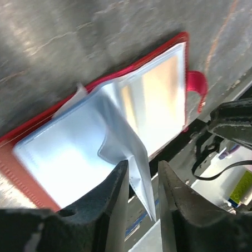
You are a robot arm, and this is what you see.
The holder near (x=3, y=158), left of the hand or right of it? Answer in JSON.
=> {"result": "left"}
